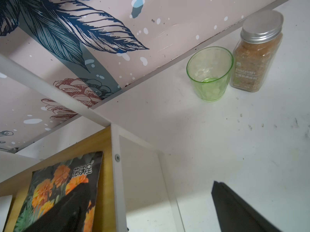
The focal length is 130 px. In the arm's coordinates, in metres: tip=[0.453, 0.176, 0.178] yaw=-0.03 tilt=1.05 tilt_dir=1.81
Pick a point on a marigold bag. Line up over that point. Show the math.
Marigold bag: pixel (60, 181)
Going straight down, the gripper lands at: (190, 193)
Gap right in the image ≈ -0.099 m
Gap up in the image ≈ 0.007 m
Image right, in the arm's axes = (cos(yaw), sin(yaw)) = (cos(-0.03), sin(-0.03)) = (1.000, -0.030)
Image up, in the arm's axes = (-sin(yaw), cos(yaw)) = (0.030, 1.000)
Move = gap right · image right + gap up · image up = -0.099 · (1.000, -0.030) + 0.007 · (0.030, 1.000) = (-0.099, 0.010) m
Target = tip + move = (0.453, 0.176) + (-0.099, 0.010) = (0.354, 0.186) m
Distance to move = √((-0.099)² + 0.010²) = 0.100 m
Lined up before moving (within 0.02 m)? 0.100 ≥ 0.02, so no
